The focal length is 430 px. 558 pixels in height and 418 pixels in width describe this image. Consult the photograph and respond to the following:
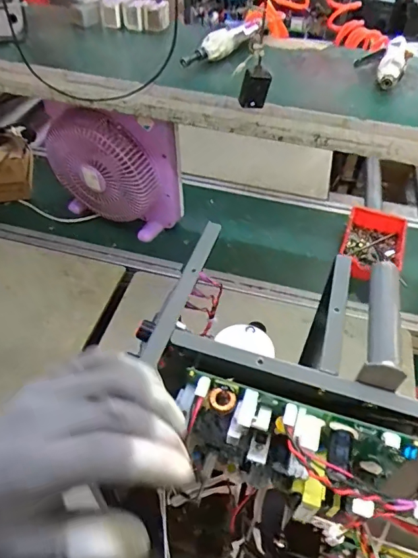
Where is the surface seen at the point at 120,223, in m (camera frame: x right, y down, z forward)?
(-0.219, -0.139, 1.076)

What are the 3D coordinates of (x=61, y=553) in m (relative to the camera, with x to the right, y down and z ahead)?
(-0.066, 0.124, 0.195)

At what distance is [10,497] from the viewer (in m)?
0.189

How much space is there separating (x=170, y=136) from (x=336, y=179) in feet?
3.734

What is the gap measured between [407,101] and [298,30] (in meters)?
0.717

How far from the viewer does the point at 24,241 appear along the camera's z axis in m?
1.087

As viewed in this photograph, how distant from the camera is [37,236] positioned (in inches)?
42.81

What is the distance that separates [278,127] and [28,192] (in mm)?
756

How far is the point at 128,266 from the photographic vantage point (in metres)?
1.017

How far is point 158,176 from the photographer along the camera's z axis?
96.6 centimetres

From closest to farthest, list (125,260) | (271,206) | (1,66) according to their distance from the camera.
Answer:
(1,66), (125,260), (271,206)

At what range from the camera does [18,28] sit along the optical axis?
3.142 ft

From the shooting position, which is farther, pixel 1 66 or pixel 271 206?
pixel 271 206

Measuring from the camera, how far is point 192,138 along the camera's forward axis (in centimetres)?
118.2

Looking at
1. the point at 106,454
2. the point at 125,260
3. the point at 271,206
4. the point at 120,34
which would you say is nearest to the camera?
the point at 106,454

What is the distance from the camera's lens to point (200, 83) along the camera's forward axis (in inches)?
32.93

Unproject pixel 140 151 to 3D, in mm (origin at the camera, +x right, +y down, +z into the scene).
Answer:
(-142, -265, 896)

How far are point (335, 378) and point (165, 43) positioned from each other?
1095mm

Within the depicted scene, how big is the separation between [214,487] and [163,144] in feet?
2.121

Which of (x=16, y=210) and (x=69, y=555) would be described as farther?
(x=16, y=210)

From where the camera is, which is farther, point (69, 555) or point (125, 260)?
point (125, 260)

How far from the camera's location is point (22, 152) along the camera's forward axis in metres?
1.135

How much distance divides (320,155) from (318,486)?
137.9cm
